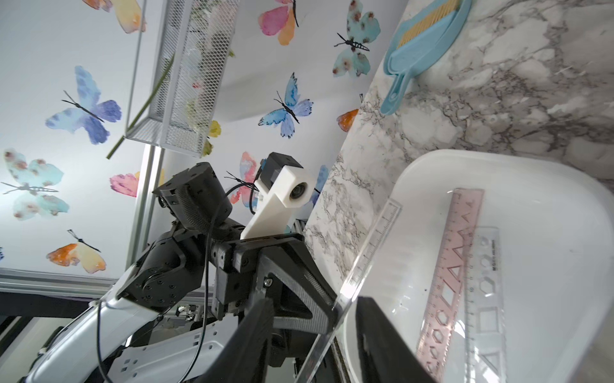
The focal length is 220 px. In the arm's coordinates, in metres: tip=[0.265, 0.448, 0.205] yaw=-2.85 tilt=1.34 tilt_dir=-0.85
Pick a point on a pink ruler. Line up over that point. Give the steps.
Pink ruler: pixel (446, 286)
Spot straight below the gripper: (522, 334)
Gap right in the picture ≈ -0.048 m
Gap up in the picture ≈ 0.043 m
Picture right, in the arm's axes = (cos(yaw), sin(yaw)) = (cos(-2.85), sin(-2.85)) = (-0.958, -0.287)
Picture up, in the arm's axes = (-sin(yaw), cos(yaw)) = (0.287, -0.958)
Move = gap right × picture right + gap up × picture up = -0.048 × (-0.958, -0.287) + 0.043 × (0.287, -0.958) = (0.058, -0.027) m
Target = tip + move = (0.265, 0.448) + (0.058, -0.027) = (0.323, 0.421) m
Length of the move = √(0.058² + (-0.027)²) = 0.064 m
Lined up before moving (within 0.02 m)? 0.064 ≥ 0.02, so no
